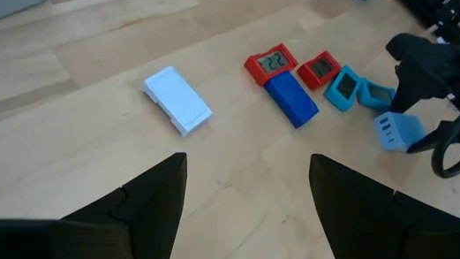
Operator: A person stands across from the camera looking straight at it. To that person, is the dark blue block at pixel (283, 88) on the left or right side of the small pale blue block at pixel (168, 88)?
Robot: left
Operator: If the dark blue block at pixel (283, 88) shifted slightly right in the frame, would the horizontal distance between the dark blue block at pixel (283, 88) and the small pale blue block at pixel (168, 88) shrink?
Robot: no
